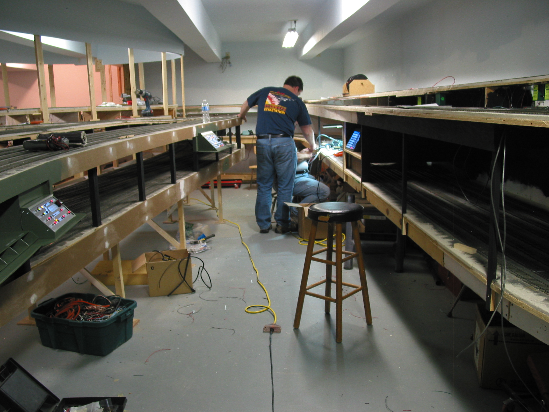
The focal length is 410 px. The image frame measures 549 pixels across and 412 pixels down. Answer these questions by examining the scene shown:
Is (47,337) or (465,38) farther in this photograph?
(465,38)

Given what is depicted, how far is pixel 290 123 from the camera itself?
479 cm

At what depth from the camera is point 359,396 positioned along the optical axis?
6.73 feet

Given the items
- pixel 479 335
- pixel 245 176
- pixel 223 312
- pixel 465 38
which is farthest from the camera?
pixel 245 176

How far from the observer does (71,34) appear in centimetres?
442

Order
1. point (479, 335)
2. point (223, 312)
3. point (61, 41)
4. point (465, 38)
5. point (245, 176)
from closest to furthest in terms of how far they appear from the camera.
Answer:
point (479, 335)
point (223, 312)
point (465, 38)
point (61, 41)
point (245, 176)

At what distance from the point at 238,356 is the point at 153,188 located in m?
1.38

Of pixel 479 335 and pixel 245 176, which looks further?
pixel 245 176

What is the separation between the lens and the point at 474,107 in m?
2.39

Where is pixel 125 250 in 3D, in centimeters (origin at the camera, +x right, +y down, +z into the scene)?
(-158, 47, 436)

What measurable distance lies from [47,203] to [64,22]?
353 centimetres

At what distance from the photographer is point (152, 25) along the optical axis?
538 cm

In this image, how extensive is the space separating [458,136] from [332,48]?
26.3 feet

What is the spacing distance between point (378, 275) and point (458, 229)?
147 centimetres

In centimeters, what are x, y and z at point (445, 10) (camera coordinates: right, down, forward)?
(202, -231, 484)

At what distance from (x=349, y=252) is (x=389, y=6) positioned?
2.73 metres

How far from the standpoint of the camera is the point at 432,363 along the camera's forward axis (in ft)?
7.55

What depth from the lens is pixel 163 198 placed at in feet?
9.64

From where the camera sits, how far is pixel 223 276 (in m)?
3.63

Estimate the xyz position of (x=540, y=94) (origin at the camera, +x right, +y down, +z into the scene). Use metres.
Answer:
(1.77, -0.74, 2.73)

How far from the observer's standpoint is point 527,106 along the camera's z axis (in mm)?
2959

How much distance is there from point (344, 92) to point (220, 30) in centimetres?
272
